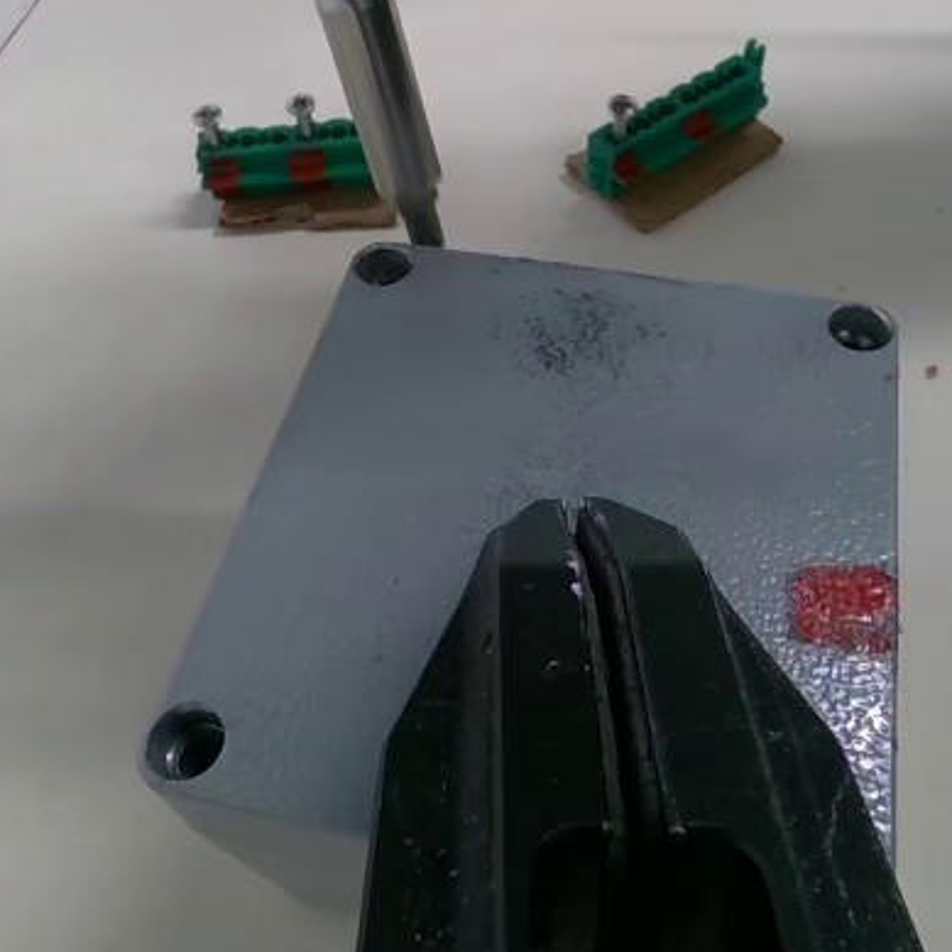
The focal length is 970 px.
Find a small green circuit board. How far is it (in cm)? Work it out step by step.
Position in the image: (720, 101)
Opposite edges: (586, 175), (761, 76)
Span in the image = sqrt((761 - 586)^2 + (175 - 76)^2) = 201 px
Real span: about 4.5 cm
Depth = focal length * real span / span in the image = 970 * 4.5 / 201 = 21.7 cm
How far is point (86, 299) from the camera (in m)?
0.216
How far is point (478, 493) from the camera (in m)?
0.108
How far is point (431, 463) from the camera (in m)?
0.111
